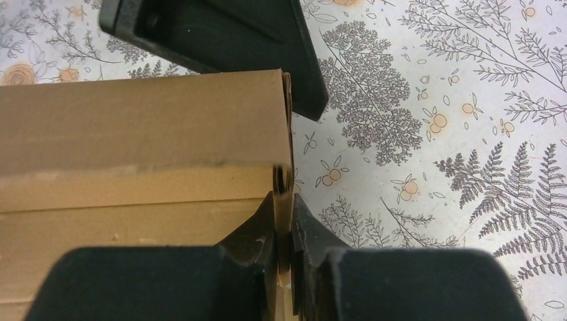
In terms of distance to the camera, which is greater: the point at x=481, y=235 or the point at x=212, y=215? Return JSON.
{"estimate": "point at x=481, y=235"}
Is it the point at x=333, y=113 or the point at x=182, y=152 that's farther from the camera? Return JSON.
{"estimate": "point at x=333, y=113"}
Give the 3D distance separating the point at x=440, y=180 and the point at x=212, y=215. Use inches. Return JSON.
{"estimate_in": 7.1}
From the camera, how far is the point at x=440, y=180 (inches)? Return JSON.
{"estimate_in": 9.0}
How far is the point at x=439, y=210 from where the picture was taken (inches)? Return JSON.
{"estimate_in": 8.9}
